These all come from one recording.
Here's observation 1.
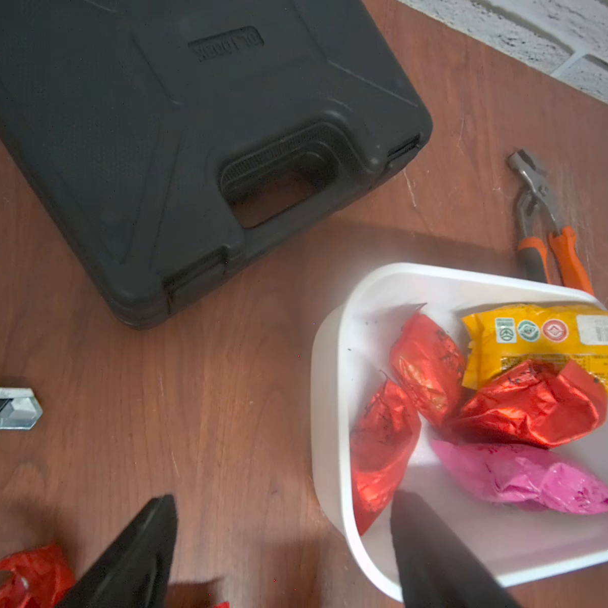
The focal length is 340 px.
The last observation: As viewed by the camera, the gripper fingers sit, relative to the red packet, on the left.
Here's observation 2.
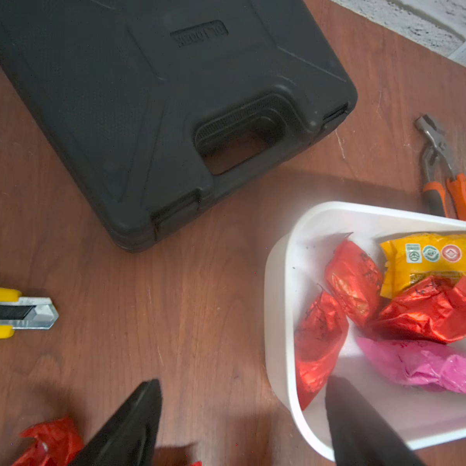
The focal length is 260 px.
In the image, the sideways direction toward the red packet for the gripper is right.
